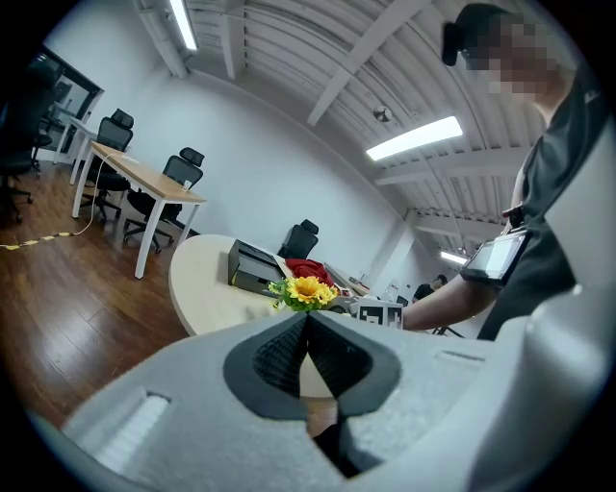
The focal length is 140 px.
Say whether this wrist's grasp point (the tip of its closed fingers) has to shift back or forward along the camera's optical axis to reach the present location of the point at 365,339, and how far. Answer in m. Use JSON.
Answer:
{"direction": "back", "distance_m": 0.043}

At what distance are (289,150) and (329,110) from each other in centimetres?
96.4

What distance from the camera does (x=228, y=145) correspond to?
6.337ft

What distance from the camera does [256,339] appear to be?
6.6 cm

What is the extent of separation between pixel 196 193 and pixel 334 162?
2.44 metres

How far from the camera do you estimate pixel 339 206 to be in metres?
2.65

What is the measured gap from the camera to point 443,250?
347.4 centimetres

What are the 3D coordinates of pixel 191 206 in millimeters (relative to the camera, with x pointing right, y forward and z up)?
(-1963, 2021, 638)

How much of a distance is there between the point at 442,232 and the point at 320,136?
3068mm

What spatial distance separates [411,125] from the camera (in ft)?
4.29

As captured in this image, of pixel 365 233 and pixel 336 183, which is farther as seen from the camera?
pixel 365 233

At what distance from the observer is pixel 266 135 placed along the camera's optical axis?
2.05 m

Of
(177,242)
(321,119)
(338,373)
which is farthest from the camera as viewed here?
(321,119)

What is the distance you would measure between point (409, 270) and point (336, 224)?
2.68 metres

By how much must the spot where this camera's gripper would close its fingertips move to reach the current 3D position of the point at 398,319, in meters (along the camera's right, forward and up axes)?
(0.149, 0.102, -0.078)

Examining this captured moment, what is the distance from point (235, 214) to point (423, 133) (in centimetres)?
266.8

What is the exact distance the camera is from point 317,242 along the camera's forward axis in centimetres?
261.2

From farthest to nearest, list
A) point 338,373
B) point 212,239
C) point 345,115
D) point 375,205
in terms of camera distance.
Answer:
point 375,205
point 345,115
point 212,239
point 338,373

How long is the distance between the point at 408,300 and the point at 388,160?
4.00 m

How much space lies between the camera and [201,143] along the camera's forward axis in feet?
5.89

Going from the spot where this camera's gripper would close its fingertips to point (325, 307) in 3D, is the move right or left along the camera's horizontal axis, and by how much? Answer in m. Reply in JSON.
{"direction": "right", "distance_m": 0.034}

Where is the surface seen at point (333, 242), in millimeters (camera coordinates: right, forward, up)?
(488, 2781, 26)

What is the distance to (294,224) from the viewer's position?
2527 mm

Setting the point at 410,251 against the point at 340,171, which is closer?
the point at 340,171

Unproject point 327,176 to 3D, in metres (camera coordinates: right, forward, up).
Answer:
(0.351, 2.467, 1.220)

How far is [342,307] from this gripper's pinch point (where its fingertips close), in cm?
22.6

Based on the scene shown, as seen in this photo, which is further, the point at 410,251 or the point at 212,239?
the point at 410,251
